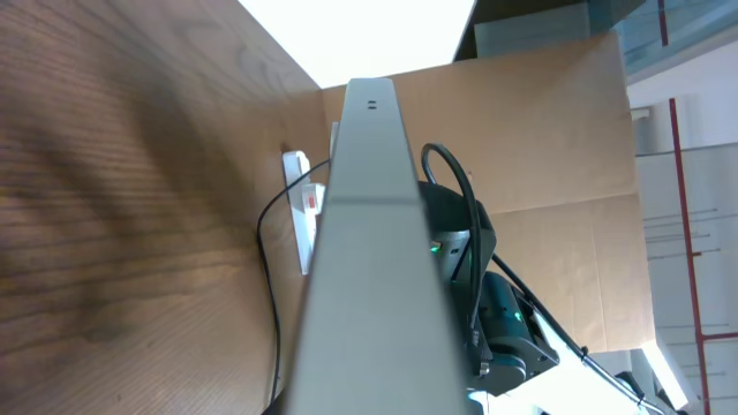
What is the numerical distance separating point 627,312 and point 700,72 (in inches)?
100.24

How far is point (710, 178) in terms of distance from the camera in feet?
9.094

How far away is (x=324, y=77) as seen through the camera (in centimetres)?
95.5

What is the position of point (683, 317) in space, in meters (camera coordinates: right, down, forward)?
(2.390, 0.843, 2.849)

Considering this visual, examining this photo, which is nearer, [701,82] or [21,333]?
[21,333]

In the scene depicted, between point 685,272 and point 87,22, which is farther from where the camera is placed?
point 685,272

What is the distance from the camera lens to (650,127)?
9.356 feet

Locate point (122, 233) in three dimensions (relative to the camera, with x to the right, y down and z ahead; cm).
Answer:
(-17.0, 1.7, 25.4)

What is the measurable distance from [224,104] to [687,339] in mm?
3729

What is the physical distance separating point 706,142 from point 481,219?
11.547 feet

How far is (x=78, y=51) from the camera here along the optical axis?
0.239 m

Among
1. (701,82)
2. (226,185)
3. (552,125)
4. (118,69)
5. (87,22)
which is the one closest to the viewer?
(87,22)

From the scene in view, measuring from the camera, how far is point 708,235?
2.794m

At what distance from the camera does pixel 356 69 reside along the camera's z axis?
0.937 metres

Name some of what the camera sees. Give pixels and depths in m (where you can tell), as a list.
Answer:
- socket (302, 213): 0.616 m
- black cable (269, 281)

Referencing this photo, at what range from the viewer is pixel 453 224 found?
9.54 inches

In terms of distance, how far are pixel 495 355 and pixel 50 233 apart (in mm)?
276

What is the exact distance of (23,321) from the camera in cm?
18.3
